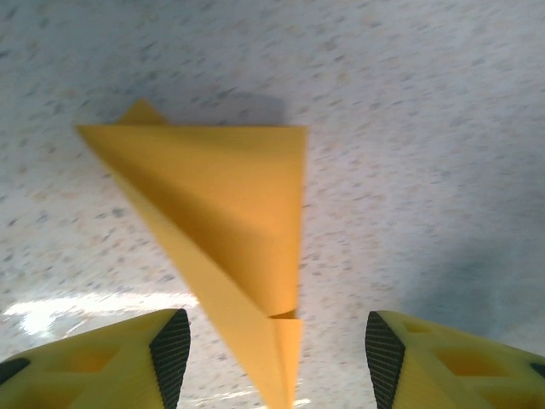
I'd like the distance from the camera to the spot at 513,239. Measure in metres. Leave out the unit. 0.26
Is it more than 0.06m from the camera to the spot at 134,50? yes
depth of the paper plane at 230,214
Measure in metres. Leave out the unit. 0.15
